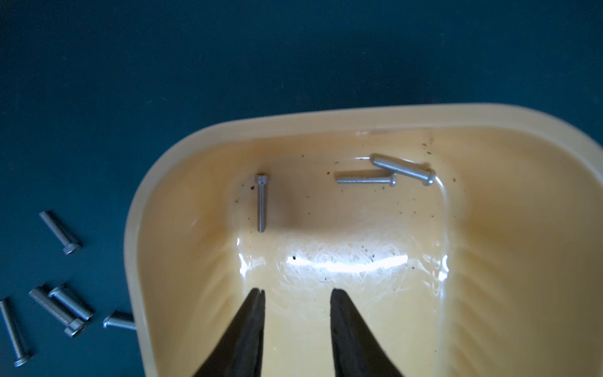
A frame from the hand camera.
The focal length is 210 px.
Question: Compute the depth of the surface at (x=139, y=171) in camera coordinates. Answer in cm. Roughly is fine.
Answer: About 14 cm from the camera.

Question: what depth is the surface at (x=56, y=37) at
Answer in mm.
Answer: Somewhere near 134 mm.

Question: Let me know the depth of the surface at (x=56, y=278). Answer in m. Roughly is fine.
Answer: About 0.17 m.

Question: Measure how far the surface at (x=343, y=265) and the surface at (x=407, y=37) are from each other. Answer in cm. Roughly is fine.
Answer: 13 cm

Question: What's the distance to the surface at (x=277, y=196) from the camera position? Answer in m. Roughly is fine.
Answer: It's about 0.13 m away.

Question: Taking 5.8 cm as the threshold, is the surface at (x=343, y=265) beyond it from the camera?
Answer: Yep

